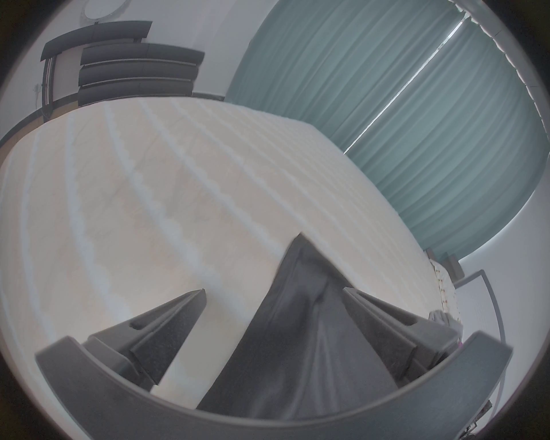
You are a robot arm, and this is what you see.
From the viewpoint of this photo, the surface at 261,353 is 9.9 cm away.
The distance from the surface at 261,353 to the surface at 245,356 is 1.4 cm.
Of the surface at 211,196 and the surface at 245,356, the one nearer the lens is the surface at 245,356.
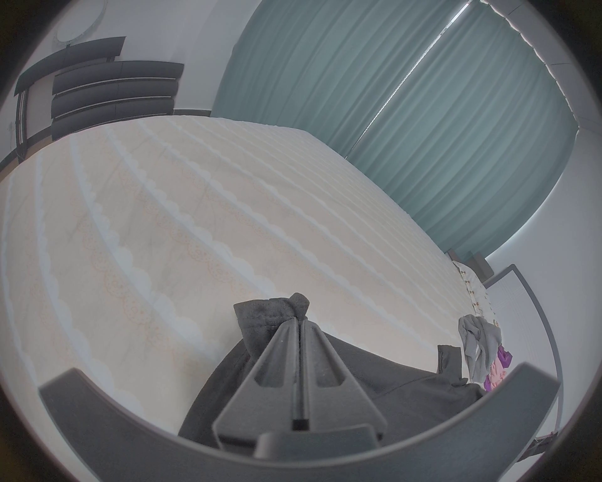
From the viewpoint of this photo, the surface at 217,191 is 21.6 cm away.
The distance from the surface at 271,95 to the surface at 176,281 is 183.9 cm.
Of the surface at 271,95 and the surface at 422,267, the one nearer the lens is the surface at 422,267.
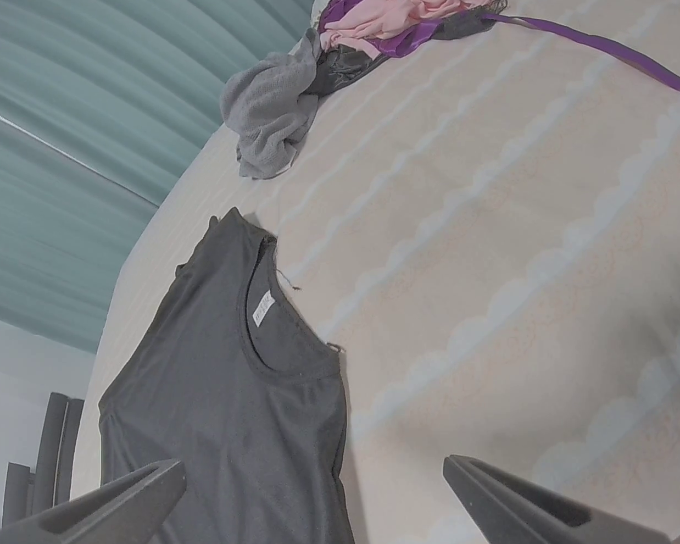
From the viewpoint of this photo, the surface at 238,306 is 28.9 cm away.
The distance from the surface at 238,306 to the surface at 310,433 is 17.0 cm.
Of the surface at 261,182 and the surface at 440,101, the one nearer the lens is the surface at 440,101.
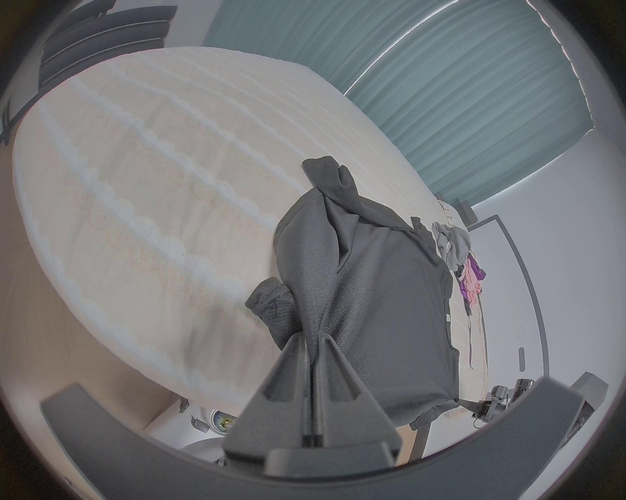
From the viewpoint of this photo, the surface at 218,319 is 11.1 cm away.
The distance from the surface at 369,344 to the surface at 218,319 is 15.2 cm.
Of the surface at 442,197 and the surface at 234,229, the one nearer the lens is the surface at 234,229.
